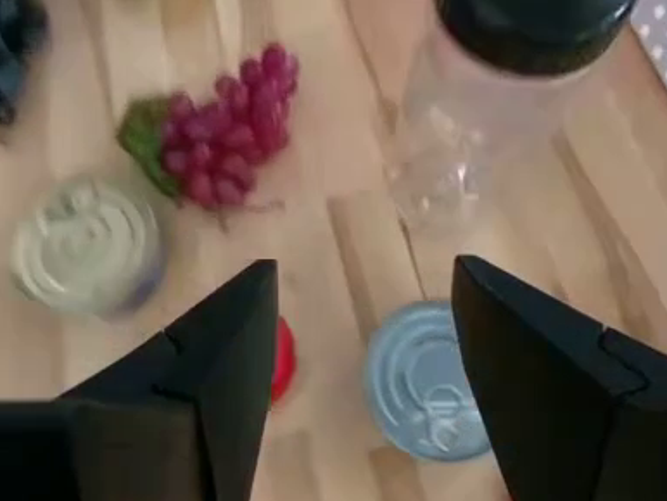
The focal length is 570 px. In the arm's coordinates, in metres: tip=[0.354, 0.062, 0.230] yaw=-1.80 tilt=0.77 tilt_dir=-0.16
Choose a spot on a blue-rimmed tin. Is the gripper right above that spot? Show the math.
Blue-rimmed tin: at (422, 389)
Going straight down, the gripper lands at: (369, 381)
Error right in the image ~ 0.028 m
Error up in the image ~ -0.005 m
Image right, in the arm's axes = (cos(yaw), sin(yaw)) = (cos(-1.80), sin(-1.80)) = (-0.227, -0.974)
Image up, in the arm's axes = (-sin(yaw), cos(yaw)) = (0.974, -0.227)
Move = error right * image right + error up * image up = 0.028 * (-0.227, -0.974) + (-0.005) * (0.974, -0.227) = (-0.011, -0.026) m
Goal = tip + move = (0.354, 0.062) + (-0.011, -0.026) = (0.343, 0.036) m
Length of the move = sqrt((-0.011)**2 + (-0.026)**2) = 0.028 m
Lined up (within 0.02 m)? 0.028 >= 0.02, so no
